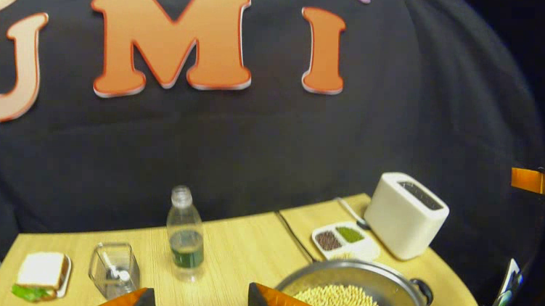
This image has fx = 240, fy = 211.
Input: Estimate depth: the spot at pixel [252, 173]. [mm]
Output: 639 millimeters
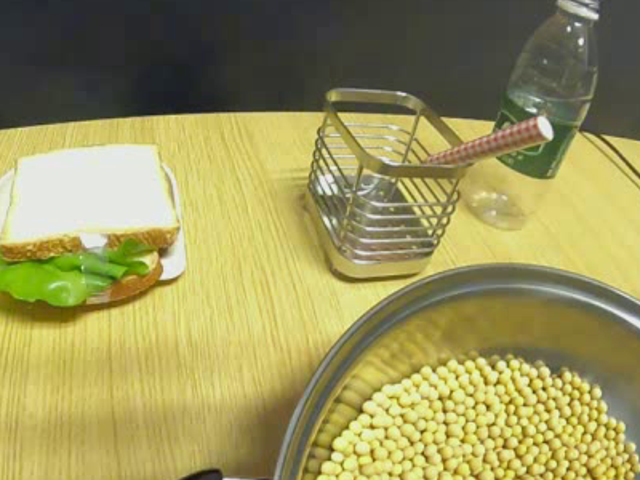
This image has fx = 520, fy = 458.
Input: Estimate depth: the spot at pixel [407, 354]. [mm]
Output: 227 millimeters
